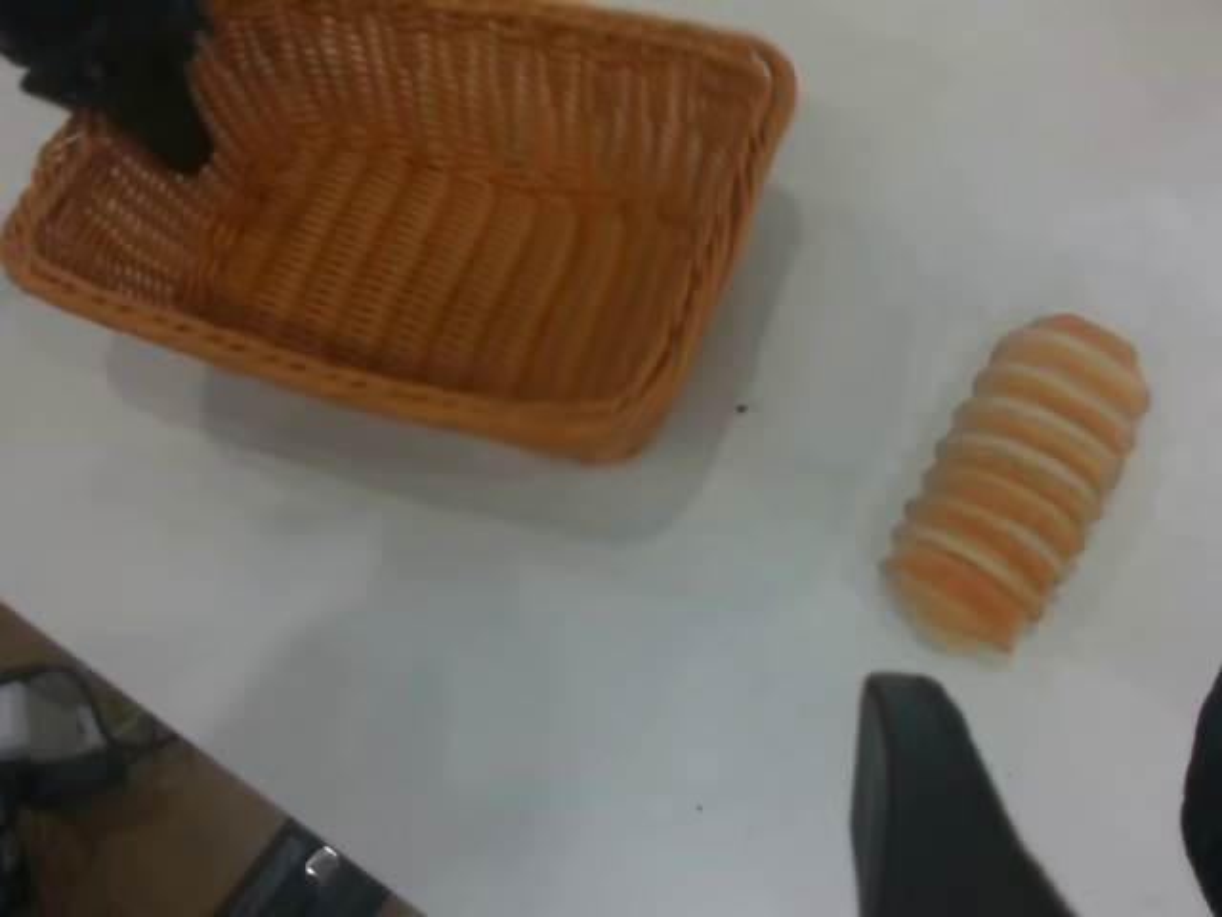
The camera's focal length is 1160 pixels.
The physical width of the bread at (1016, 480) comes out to 6.3cm.
